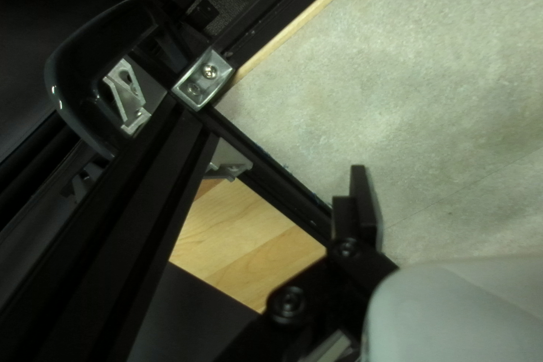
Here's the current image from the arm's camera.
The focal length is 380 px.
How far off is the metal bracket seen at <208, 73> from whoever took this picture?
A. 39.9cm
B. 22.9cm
B.
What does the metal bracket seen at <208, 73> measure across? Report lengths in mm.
20mm
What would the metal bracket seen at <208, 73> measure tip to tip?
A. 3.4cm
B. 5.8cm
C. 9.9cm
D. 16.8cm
A.
